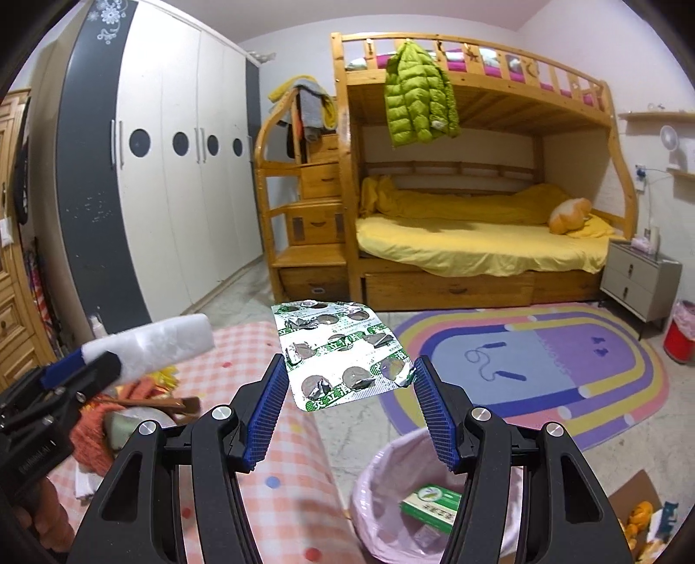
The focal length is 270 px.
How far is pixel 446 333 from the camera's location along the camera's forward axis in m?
1.152

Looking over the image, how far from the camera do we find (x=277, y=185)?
2.593m

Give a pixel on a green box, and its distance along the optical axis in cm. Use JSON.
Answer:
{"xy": [429, 508], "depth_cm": 36.8}

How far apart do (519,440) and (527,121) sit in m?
2.593

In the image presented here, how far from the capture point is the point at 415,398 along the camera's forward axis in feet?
2.712

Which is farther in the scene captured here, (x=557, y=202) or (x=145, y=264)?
(x=557, y=202)

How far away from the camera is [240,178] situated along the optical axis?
2051 millimetres

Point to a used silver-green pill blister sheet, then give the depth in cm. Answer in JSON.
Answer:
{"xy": [341, 352], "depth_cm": 12.6}

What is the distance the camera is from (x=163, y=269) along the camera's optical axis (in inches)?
50.00

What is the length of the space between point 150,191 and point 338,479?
1596mm

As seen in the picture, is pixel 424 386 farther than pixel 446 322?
No

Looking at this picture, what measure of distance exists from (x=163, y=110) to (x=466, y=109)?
2.123m

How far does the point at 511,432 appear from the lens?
6.2 cm

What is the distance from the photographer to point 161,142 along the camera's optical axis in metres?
1.091

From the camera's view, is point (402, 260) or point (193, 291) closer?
point (402, 260)

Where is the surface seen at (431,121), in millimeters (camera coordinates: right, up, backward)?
(379, 825, -1039)

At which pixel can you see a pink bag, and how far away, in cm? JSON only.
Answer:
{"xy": [382, 511], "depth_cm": 37.7}

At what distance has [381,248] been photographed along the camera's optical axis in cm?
125.2

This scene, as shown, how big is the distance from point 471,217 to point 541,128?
1247 mm

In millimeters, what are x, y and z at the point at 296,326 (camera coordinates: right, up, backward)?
(-29, -16, -139)

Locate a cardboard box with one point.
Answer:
[639, 516]
